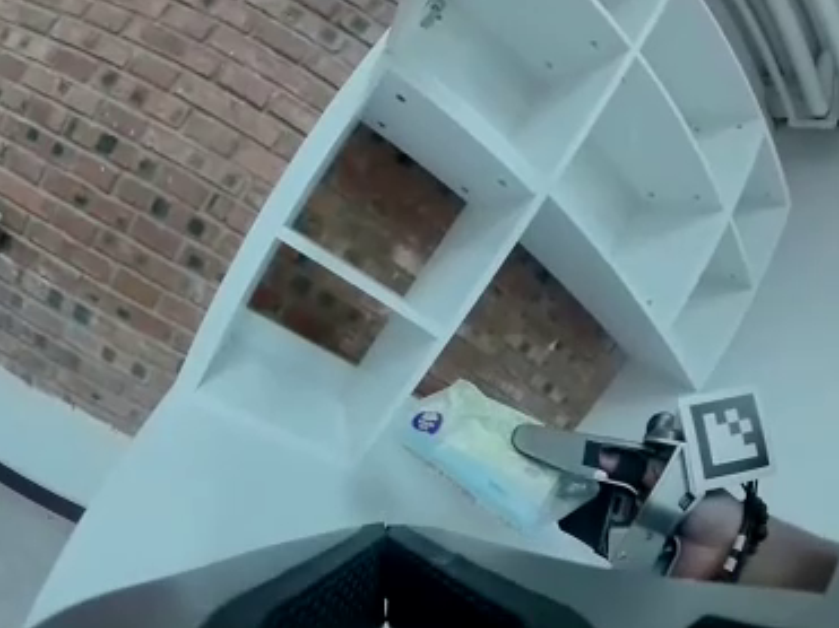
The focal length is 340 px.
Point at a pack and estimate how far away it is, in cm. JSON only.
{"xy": [476, 452], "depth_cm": 26.3}
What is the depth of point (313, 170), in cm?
36.4
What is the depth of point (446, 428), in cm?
27.5
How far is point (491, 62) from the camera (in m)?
0.54
